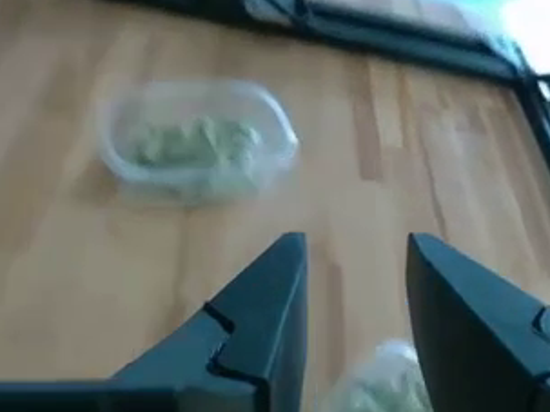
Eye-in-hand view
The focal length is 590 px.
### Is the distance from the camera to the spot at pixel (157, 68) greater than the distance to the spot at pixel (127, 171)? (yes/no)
Yes

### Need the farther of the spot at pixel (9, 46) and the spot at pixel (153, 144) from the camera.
The spot at pixel (9, 46)

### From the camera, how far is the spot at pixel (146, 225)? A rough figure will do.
~43cm

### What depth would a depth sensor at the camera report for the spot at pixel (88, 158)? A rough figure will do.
~47cm

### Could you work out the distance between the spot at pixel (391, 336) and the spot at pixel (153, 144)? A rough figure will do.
~22cm

